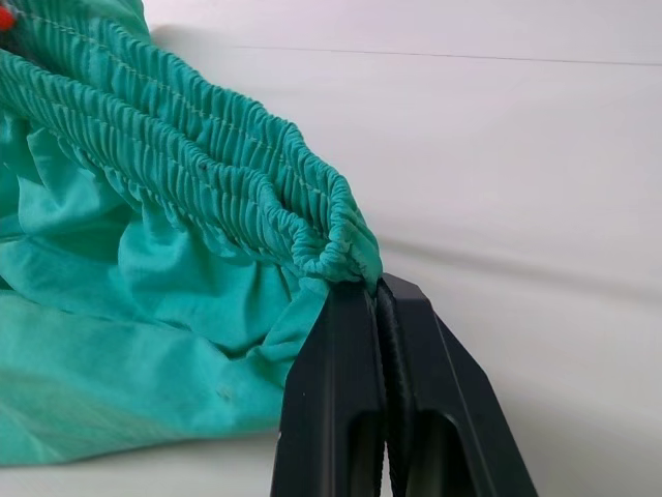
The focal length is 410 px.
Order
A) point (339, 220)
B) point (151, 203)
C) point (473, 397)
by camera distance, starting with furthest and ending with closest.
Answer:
point (151, 203)
point (339, 220)
point (473, 397)

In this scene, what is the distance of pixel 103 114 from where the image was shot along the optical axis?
11.7cm

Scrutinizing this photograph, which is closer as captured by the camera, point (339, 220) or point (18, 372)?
point (339, 220)

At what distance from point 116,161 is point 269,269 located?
0.059 m

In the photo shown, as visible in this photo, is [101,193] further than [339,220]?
Yes

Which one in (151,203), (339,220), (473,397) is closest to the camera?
(473,397)

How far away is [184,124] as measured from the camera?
112mm

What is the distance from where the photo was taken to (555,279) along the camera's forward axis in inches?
6.15

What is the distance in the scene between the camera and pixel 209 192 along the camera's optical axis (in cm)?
11.1

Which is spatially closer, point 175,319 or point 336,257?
point 336,257

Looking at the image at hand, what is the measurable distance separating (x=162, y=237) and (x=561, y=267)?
0.486 feet

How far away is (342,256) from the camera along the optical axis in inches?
3.21

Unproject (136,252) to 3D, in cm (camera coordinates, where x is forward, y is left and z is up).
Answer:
(13.6, 6.4, -0.1)

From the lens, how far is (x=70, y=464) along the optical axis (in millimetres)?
150

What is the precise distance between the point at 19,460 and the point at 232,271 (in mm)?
118

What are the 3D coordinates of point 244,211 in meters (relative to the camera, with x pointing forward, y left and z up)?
(0.108, 0.022, 0.010)

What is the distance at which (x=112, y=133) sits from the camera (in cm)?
12.0

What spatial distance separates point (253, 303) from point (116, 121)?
2.62 inches

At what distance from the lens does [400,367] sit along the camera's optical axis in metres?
0.065

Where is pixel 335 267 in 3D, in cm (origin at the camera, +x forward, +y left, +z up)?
(8.1, -0.2, -0.4)

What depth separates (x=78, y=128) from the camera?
124 millimetres

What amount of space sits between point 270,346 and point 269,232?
30mm

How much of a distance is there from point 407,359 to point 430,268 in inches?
4.14
